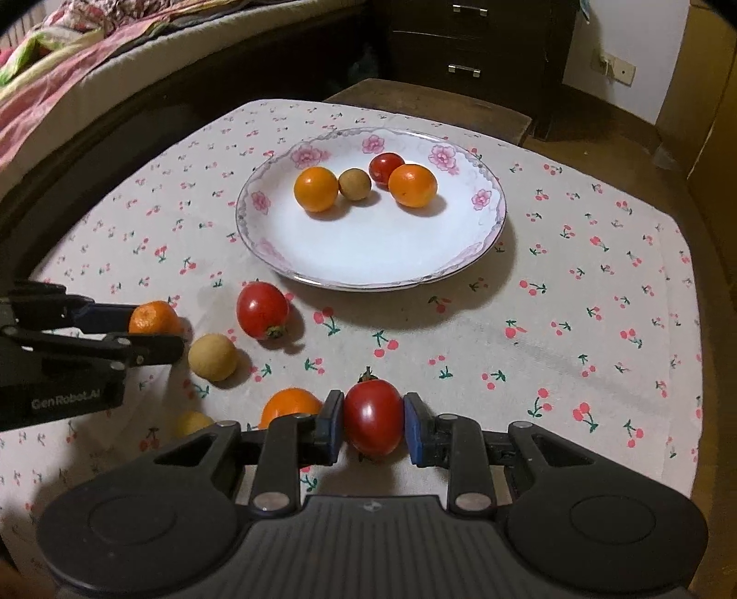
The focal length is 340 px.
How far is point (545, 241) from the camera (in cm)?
23.8
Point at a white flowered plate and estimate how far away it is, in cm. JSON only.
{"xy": [461, 258], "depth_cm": 19.0}
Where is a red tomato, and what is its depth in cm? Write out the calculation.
Position in the image: (372, 417)
Edges: (352, 444), (396, 389)
Apparent size = sqrt((396 - 352)**2 + (444 - 389)**2) = 70 px
True size ~ 2.9 cm
Depth = focal length * true size / apparent size = 340 * 2.9 / 70 = 14.1 cm
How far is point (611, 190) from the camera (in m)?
0.27
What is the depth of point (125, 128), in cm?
31.5
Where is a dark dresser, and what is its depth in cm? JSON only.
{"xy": [465, 42], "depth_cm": 70.3}
